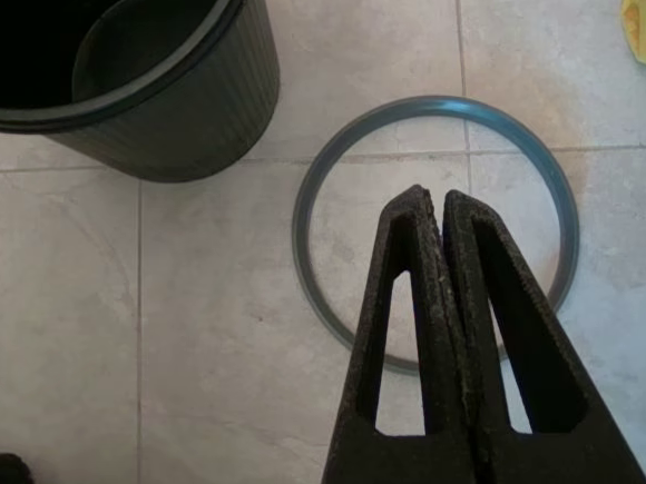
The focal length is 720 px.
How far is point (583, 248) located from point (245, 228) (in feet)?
1.03

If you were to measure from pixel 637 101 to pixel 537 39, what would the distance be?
111mm

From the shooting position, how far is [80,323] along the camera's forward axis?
2.216 feet

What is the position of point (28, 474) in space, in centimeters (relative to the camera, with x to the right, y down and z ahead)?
(-25.6, 20.3, 64.9)

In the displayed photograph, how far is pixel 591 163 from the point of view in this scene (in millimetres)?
651

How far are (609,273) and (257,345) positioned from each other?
32.8 cm

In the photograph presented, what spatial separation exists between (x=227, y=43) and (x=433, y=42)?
0.28 metres

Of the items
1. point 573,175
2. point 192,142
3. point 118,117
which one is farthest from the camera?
point 573,175

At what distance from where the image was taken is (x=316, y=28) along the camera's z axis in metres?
0.69

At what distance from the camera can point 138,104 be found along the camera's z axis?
0.43 meters

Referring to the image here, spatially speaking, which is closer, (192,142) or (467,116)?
(192,142)

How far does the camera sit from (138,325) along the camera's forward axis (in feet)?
2.20

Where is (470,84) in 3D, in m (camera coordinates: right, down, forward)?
(0.139, -0.150, 0.670)

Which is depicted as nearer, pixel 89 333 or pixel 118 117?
pixel 118 117

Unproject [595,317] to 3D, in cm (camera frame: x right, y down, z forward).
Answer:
(24.7, 6.8, 63.6)

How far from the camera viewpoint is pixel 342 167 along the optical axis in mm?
676

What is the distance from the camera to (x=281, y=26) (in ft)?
2.29

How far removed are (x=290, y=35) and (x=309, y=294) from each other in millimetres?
250

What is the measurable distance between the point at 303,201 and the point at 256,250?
6.3 centimetres

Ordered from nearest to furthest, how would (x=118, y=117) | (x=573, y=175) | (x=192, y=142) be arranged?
(x=118, y=117)
(x=192, y=142)
(x=573, y=175)

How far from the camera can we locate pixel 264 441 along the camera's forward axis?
648 mm

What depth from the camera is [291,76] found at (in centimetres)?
69.0
